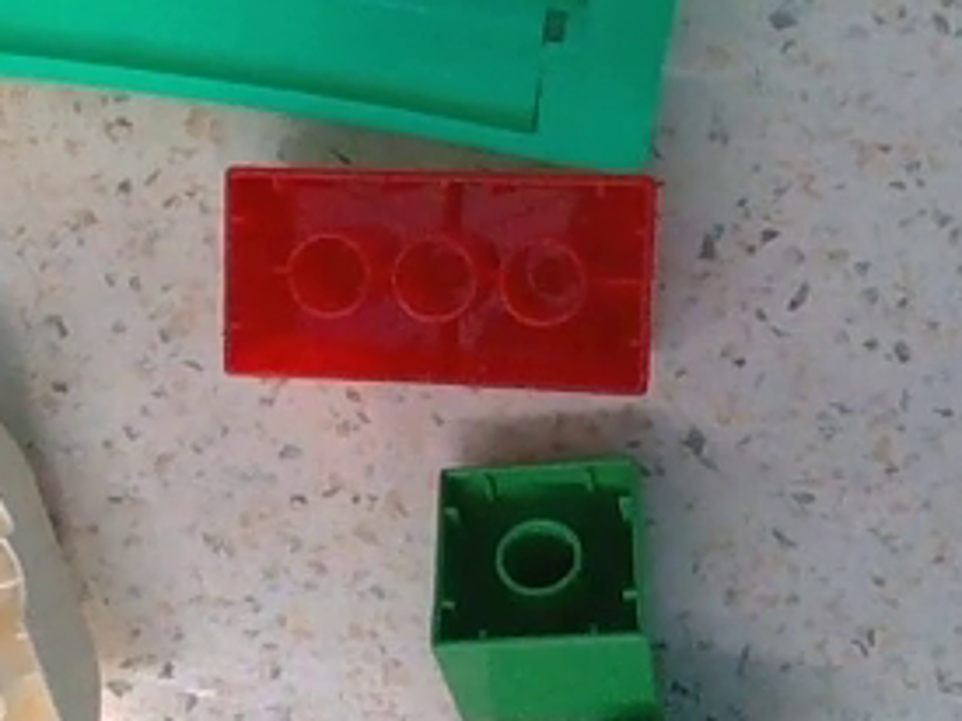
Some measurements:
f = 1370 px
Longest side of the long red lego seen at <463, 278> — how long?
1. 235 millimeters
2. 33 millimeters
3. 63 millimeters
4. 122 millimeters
3. 63 millimeters
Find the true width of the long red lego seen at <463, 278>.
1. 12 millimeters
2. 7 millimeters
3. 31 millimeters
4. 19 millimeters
3. 31 millimeters
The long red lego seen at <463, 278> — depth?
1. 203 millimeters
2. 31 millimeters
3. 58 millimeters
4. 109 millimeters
1. 203 millimeters
